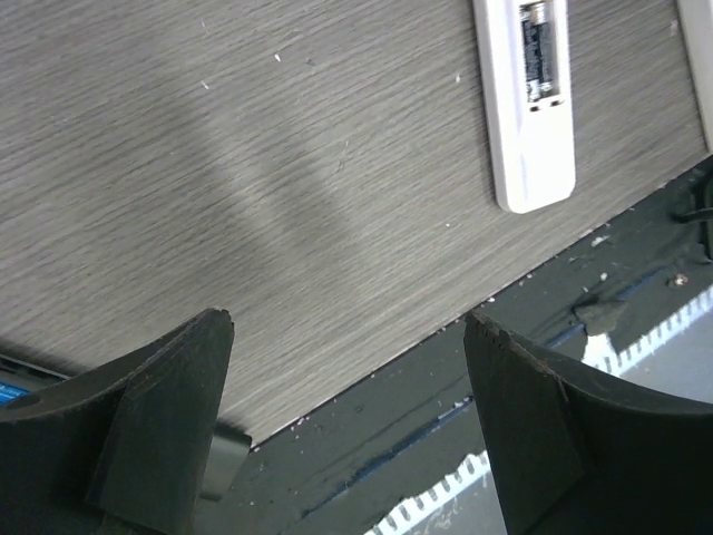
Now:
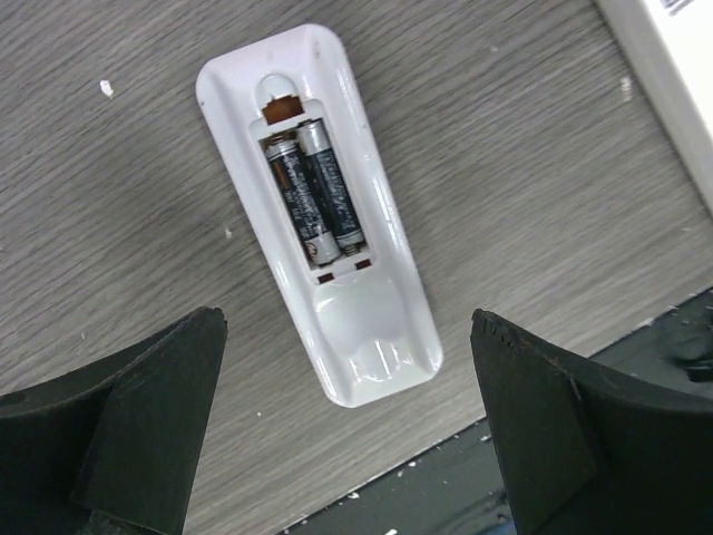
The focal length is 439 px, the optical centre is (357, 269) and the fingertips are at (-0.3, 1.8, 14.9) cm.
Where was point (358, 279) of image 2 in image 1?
[546, 115]
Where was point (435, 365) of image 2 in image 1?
[570, 188]
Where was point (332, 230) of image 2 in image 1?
[540, 78]
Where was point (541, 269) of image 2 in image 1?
[616, 139]
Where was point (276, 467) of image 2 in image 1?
[449, 271]
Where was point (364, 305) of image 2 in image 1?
[544, 136]
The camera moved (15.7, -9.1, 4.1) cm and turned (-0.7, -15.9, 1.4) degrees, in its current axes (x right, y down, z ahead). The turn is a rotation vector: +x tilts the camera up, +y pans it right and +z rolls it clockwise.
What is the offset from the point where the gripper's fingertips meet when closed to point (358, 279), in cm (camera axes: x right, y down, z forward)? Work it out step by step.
Match in image 1: (546, 115)
Lens distortion: small
Without the rotation = (546, 115) rotated by (0.7, 15.9, -1.4) degrees = (711, 73)
Disparity in x = 711 - 358 = 353 px
Pixels from centre = 711 - 357 = 354 px
Depth = (focal length · move right - pixels from centre · move ahead) / disparity = (439 · 15.7 - 354 · 4.1) / 353 = (6892.3 - 1451.4) / 353 = 5440.9 / 353 = 15.4 cm
Right of the camera = (x - centre x) · depth / focal length = (358 - 357) · 15.4 / 439 = 0.0 cm
Down from the camera = (y - centre y) · depth / focal length = (279 - 269) · 15.4 / 439 = 0.4 cm
Offset = (right, down, depth) - fingertips = (0.0, 0.4, 15.4) - (-0.3, 1.8, 14.9) = (0.3, -1.4, 0.5) cm
Between the fingers? maybe
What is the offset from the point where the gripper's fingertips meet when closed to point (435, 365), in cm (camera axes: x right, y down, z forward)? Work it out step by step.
Match in image 1: (570, 188)
Lens distortion: small
Without the rotation = (570, 188) rotated by (0.7, 15.9, -1.4) degrees = (747, 157)
Disparity in x = 747 - 435 = 312 px
Pixels from centre = 747 - 357 = 390 px
Depth = (focal length · move right - pixels from centre · move ahead) / disparity = (439 · 15.7 - 390 · 4.1) / 312 = (6892.3 - 1599) / 312 = 5293.3 / 312 = 17.0 cm
Right of the camera = (x - centre x) · depth / focal length = (435 - 357) · 17.0 / 439 = 3.0 cm
Down from the camera = (y - centre y) · depth / focal length = (365 - 269) · 17.0 / 439 = 3.7 cm
Offset = (right, down, depth) - fingertips = (3.0, 3.7, 17.0) - (-0.3, 1.8, 14.9) = (3.3, 1.9, 2.1) cm
Between the fingers? no
